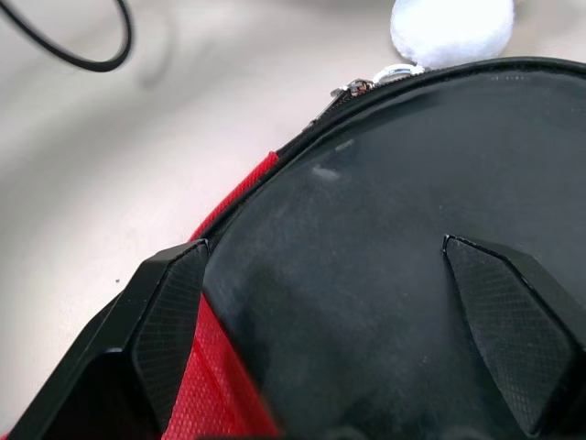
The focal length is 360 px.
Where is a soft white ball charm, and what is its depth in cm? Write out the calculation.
Position in the image: (436, 34)
Endpoints: (391, 34), (510, 34)
Span in the image = 510 − 391 = 119 px
Actual span ≈ 4.9 cm
Distance from the camera = focal length × actual span / span in the image = 360 × 4.9 / 119 = 14.8 cm
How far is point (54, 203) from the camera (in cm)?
17.2
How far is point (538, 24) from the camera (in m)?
0.17
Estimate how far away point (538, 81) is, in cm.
12.4
